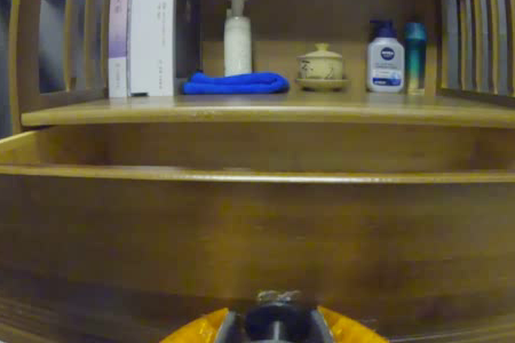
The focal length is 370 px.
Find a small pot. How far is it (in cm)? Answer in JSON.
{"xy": [322, 64], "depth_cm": 54.9}
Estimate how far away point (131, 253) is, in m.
0.145
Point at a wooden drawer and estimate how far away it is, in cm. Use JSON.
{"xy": [484, 238], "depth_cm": 13.9}
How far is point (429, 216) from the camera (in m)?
0.136
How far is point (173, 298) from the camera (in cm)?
14.9
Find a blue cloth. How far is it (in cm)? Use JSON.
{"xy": [240, 84], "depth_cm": 50.4}
